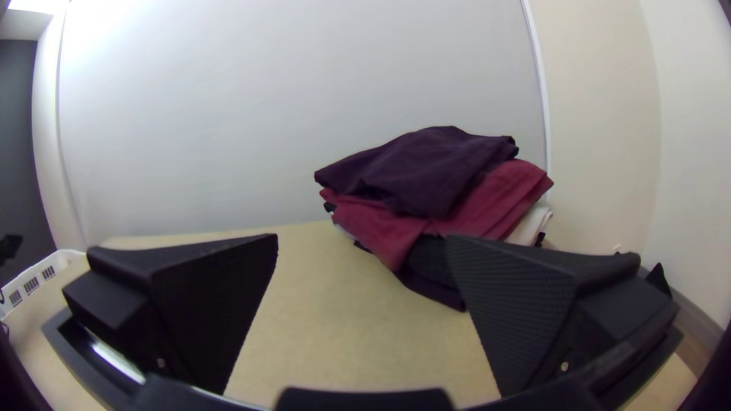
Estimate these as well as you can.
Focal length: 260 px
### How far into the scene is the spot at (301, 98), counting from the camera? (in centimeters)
58cm

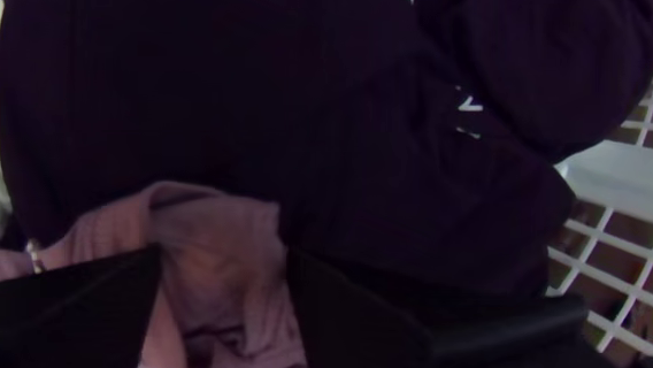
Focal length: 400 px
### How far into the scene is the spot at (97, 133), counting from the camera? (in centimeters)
9cm

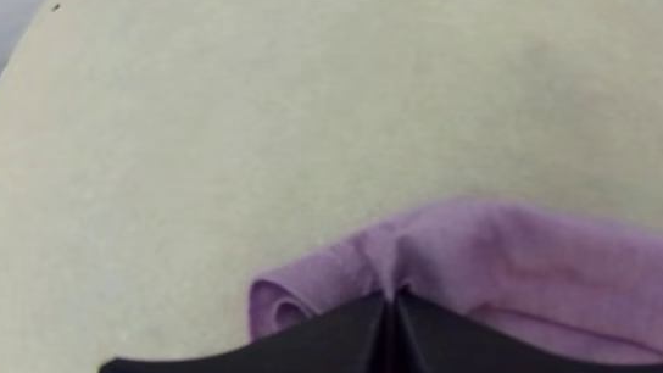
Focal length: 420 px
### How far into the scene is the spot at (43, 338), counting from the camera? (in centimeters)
13cm

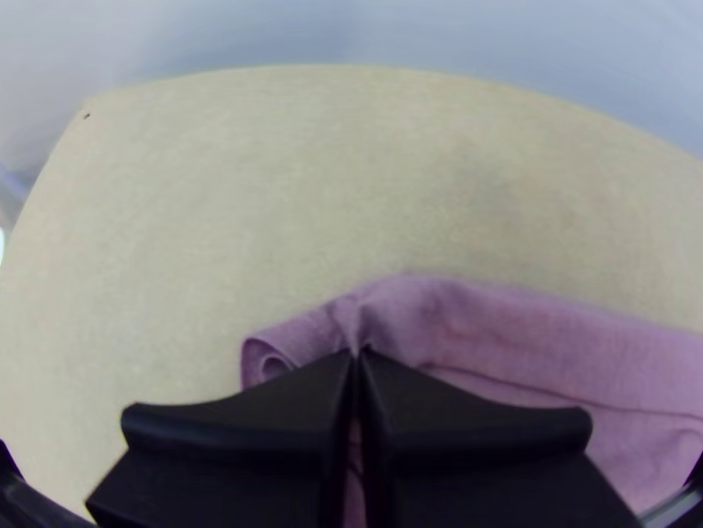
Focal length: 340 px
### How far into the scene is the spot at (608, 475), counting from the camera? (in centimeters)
9cm

